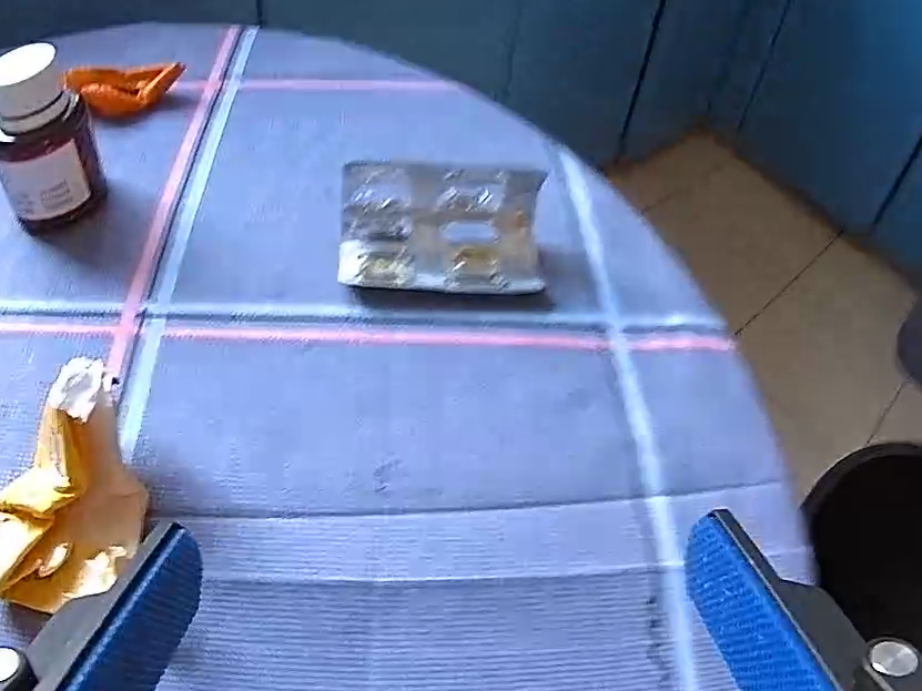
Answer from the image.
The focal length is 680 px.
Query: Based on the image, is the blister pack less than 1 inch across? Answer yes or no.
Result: No
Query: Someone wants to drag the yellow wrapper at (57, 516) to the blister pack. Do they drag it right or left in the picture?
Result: right
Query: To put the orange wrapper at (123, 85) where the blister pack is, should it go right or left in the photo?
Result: right
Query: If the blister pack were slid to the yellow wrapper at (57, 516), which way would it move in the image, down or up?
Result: down
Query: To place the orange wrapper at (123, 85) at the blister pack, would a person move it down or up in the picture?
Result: down
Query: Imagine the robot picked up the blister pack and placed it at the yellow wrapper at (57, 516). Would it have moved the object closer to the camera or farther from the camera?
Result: closer
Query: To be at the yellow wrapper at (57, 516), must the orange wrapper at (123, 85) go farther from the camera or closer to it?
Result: closer
